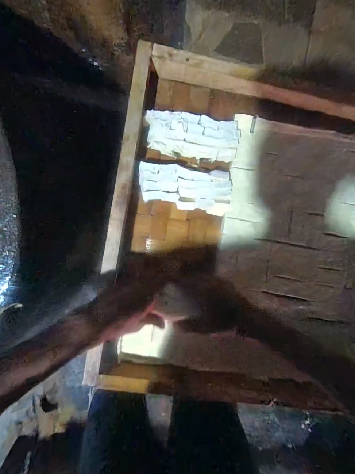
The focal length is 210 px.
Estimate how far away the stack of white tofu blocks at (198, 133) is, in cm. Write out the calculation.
Edges: (147, 131), (239, 142)
Actual size ≈ 17.5 cm
Apparent size = √((239 - 147)² + (142 - 131)²) = 93 px
Depth = focal length · actual size / apparent size = 210 · 17.5 / 93 = 39.5 cm
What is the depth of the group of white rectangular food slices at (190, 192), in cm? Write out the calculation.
Edges: (138, 180), (230, 195)
Actual size ≈ 17.8 cm
Apparent size = √((230 - 138)² + (195 - 180)²) = 93 px
Depth = focal length · actual size / apparent size = 210 · 17.8 / 93 = 40.2 cm
